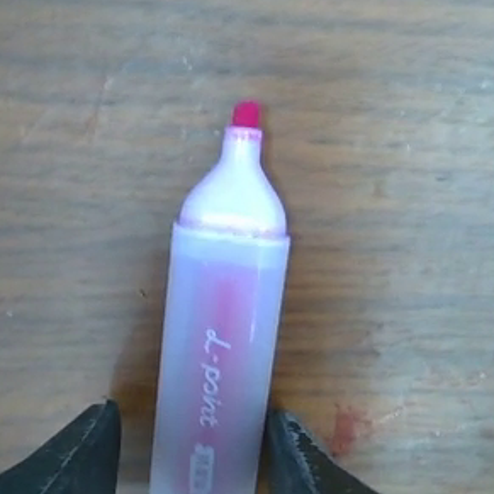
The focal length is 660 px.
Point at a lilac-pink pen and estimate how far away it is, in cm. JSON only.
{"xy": [223, 308], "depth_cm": 13.2}
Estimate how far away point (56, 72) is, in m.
0.136
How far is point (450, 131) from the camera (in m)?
0.131
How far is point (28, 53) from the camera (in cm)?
13.5
